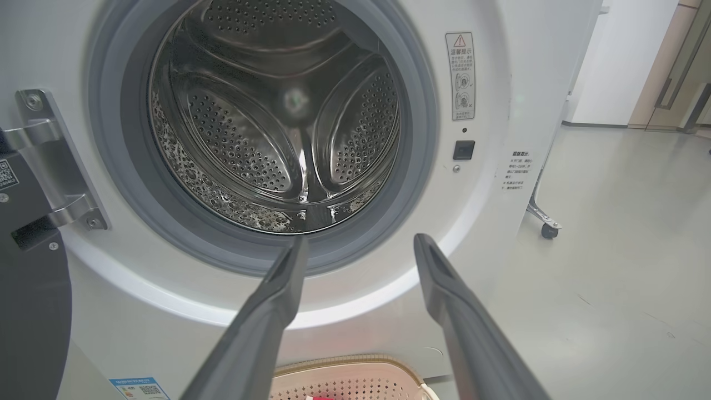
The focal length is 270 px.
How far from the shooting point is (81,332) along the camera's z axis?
0.35 m

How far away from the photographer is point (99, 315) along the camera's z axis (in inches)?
13.32

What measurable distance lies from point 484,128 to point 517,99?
0.04 metres

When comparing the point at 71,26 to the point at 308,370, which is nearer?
the point at 71,26

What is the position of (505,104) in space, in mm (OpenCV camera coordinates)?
(148, -108, 263)

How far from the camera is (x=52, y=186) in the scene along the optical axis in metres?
0.25

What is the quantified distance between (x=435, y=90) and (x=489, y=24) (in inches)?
2.73

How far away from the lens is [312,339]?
0.42m

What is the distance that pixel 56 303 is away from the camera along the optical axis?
240 mm

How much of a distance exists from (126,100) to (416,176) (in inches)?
11.92

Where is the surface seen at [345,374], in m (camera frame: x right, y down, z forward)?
(-0.016, 0.258, 0.431)

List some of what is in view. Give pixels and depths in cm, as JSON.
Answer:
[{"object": "washing machine", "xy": [489, 239], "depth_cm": 35.2}]

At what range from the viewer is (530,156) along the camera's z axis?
0.965ft

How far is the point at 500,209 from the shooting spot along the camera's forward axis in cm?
32.8

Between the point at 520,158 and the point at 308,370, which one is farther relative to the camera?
the point at 308,370

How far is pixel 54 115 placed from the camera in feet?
0.76

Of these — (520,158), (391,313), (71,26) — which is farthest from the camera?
(391,313)

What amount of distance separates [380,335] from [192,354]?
279 mm
